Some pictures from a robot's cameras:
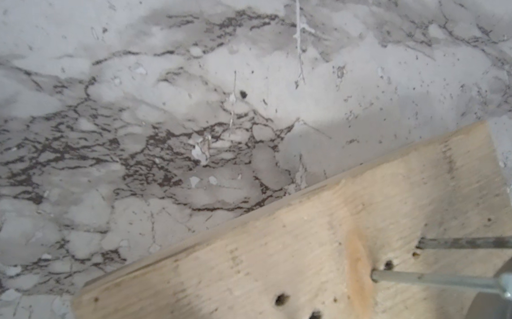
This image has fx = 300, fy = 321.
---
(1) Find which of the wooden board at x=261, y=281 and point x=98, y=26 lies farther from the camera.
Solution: point x=98, y=26
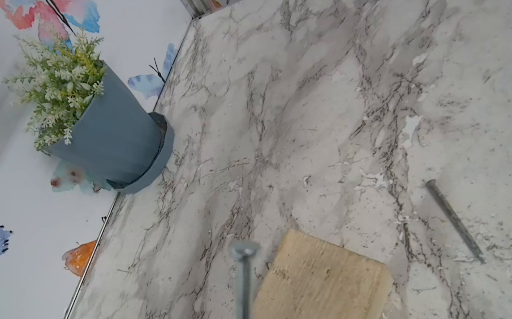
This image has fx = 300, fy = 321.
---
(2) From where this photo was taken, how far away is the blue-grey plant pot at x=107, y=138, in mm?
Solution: 375
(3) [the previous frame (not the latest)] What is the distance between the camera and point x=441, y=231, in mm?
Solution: 128
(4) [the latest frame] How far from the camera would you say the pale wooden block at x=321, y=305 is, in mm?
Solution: 211
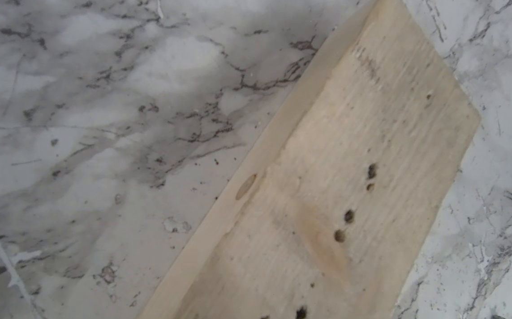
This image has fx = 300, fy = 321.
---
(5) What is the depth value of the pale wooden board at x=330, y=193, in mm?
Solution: 105
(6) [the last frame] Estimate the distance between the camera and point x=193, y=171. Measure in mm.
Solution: 115
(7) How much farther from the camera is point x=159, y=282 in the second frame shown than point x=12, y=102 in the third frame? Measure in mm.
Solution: 243
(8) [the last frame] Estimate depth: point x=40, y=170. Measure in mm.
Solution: 92
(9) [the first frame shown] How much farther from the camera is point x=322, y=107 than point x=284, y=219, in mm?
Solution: 74
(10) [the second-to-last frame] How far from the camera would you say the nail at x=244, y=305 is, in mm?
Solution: 77
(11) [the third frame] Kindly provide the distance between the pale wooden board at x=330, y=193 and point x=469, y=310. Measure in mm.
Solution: 147
